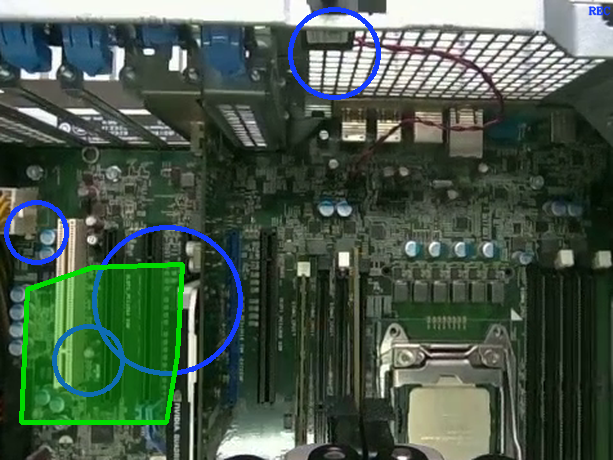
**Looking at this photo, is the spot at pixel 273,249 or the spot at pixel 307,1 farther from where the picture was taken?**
The spot at pixel 273,249

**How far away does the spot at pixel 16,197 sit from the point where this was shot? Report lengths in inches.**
10.0 inches

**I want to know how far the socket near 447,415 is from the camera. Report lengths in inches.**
10.4 inches

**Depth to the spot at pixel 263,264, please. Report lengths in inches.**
10.4 inches

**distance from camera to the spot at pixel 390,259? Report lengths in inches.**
10.8 inches

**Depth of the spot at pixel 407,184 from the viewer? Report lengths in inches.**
10.8 inches

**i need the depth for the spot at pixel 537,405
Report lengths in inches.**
10.6 inches

